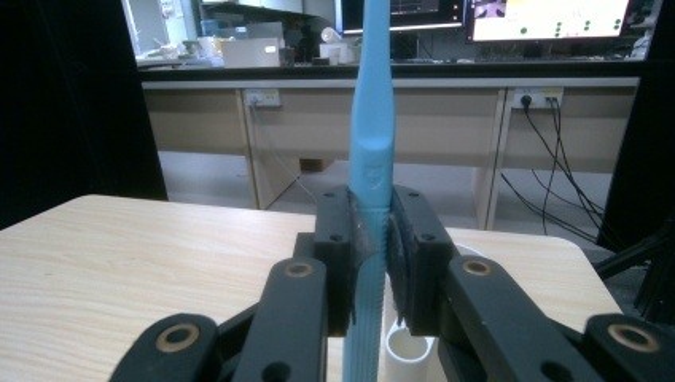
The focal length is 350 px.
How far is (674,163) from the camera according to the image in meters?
0.982

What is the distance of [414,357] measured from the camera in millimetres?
176

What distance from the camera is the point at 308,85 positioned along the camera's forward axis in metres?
1.313

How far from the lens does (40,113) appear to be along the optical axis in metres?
1.152

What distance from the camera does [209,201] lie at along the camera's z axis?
1.910m

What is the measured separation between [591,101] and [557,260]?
115.3 cm

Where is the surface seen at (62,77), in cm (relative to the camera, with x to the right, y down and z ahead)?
(-91.6, -38.0, 114.8)

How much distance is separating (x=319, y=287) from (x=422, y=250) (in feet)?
0.079

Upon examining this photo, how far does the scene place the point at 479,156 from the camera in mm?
1396

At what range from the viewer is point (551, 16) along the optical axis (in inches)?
55.75

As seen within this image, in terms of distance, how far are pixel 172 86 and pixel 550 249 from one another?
1302 mm

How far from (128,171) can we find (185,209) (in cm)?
104.1

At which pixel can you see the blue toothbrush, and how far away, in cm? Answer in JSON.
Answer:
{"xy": [370, 150], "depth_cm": 9.2}

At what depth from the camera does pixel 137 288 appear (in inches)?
14.56

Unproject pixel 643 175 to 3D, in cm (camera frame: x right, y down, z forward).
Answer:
(91.4, -4.4, 102.2)

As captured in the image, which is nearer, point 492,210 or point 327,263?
point 327,263

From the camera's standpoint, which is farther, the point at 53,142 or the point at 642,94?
the point at 53,142

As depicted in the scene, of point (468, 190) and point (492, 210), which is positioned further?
point (468, 190)
